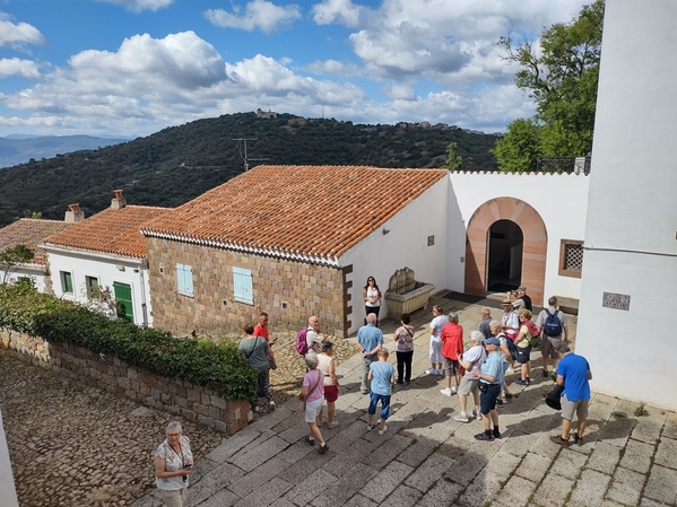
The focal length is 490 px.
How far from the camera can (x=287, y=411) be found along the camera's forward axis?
8446mm

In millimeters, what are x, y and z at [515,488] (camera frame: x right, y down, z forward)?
(2295, 3041, 6326)

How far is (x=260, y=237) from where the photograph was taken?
530 inches

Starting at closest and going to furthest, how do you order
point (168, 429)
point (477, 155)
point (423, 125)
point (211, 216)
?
point (168, 429) → point (211, 216) → point (477, 155) → point (423, 125)

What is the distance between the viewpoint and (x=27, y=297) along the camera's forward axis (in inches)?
466

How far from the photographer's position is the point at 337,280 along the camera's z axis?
11750 millimetres

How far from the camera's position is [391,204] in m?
13.4

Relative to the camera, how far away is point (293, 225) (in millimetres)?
13783

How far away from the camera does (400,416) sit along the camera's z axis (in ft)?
26.8

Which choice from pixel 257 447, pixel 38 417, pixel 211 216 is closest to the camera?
pixel 257 447

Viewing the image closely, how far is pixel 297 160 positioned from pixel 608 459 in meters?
34.7

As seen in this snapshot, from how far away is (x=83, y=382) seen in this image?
9983 millimetres

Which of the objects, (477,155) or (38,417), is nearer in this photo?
(38,417)

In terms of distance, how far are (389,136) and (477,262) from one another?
32202mm

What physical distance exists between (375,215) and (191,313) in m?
7.22

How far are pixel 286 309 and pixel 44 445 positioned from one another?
635 cm

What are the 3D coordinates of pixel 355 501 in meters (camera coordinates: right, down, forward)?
(0.21, 3.14, 6.17)

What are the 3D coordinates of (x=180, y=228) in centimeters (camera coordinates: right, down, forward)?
(-511, -80, 1580)

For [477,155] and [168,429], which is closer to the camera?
[168,429]

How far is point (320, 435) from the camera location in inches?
281

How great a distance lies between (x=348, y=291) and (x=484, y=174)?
553cm

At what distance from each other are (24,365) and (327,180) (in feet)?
33.1

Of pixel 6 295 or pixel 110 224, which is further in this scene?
pixel 110 224
